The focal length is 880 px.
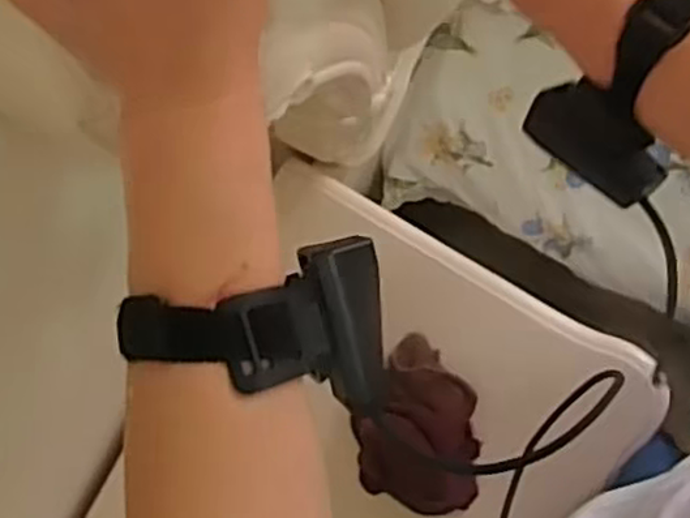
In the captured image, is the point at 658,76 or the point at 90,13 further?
the point at 658,76

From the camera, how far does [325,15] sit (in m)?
0.573

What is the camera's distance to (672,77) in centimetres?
37.2

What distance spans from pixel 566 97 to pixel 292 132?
40.6cm

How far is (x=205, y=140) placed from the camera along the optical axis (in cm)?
32.2

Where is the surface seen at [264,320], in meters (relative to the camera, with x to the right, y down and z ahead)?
(-0.030, 0.023, 0.323)

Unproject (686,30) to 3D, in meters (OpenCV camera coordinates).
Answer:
(0.144, -0.096, 0.368)

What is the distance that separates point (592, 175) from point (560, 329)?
0.394 metres

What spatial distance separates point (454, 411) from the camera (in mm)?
792

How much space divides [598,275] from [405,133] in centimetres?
25.3

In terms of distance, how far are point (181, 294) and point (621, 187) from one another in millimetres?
220

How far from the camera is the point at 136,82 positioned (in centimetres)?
31.5

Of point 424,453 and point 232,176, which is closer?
point 232,176

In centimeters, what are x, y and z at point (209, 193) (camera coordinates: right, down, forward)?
(-5.0, -2.4, 32.3)

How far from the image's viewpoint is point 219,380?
0.315 m

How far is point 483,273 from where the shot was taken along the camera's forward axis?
81.3cm

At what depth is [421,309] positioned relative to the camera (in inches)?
32.54

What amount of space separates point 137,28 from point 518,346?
576 millimetres

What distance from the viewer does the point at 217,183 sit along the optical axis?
323 millimetres

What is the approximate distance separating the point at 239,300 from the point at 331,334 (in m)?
0.052

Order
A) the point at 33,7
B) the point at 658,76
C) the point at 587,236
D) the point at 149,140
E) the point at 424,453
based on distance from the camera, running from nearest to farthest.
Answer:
1. the point at 33,7
2. the point at 149,140
3. the point at 658,76
4. the point at 424,453
5. the point at 587,236

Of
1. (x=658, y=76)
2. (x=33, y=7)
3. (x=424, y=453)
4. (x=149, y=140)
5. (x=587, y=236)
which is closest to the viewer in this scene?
(x=33, y=7)

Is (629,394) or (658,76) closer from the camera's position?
(658,76)
